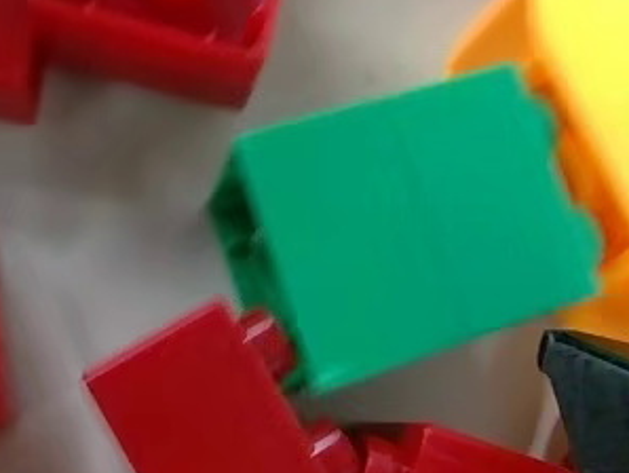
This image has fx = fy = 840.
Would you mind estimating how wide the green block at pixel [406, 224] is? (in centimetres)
3.1 cm

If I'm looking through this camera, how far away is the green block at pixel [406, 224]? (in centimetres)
10.0 cm

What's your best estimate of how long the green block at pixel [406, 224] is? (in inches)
1.7 in

